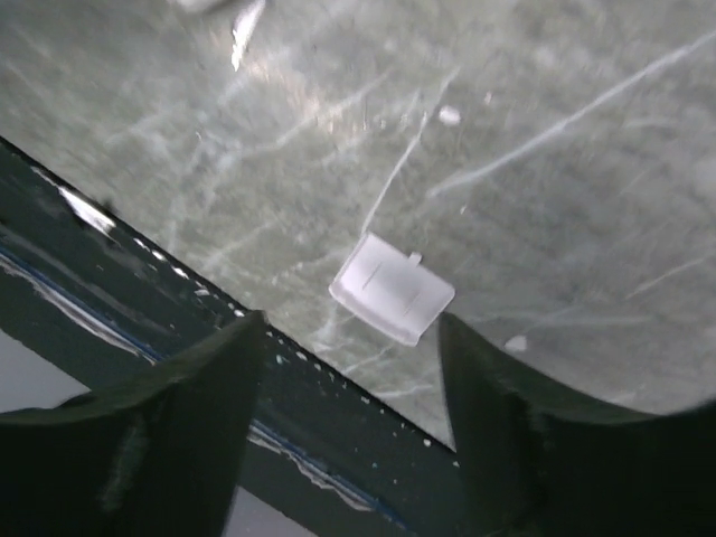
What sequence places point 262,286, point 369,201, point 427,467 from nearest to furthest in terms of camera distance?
point 369,201 < point 262,286 < point 427,467

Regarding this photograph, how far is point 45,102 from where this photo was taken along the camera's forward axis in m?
0.205

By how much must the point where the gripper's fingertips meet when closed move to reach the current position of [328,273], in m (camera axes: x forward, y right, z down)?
(0.060, -0.013, -0.015)

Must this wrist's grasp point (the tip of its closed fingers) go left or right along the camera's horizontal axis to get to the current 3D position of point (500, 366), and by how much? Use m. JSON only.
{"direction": "right", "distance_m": 0.034}

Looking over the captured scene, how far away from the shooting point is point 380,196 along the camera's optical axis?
18.9 centimetres

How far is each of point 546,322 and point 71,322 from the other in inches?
10.23

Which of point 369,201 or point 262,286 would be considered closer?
point 369,201

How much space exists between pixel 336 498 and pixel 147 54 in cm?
25.6

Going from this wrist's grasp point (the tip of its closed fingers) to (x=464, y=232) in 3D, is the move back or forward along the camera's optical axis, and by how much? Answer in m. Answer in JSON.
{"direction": "forward", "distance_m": 0.038}

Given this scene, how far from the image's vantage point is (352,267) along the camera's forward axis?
205 millimetres

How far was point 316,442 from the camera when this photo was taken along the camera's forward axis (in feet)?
0.830

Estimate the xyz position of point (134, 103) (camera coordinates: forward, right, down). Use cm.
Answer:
(19.6, -10.4, -7.3)

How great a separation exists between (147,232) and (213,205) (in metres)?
0.043

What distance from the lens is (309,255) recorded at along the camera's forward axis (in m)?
0.208

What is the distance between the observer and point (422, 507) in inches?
10.02

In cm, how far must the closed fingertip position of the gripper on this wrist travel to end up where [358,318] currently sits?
6.7

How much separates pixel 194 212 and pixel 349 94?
0.095m

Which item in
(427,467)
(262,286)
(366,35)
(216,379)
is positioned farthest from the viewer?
(427,467)

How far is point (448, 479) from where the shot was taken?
243 millimetres

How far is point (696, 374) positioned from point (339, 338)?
162 millimetres

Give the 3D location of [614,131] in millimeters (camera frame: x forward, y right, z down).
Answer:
(160, 91, -49)

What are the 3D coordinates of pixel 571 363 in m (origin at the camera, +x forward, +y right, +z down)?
(0.201, 0.094, 0.045)

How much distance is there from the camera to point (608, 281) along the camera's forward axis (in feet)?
0.598

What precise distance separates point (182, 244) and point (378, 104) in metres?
0.120

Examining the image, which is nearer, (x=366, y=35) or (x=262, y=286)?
(x=366, y=35)

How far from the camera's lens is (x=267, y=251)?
0.212 meters

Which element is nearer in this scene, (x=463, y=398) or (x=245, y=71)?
(x=463, y=398)
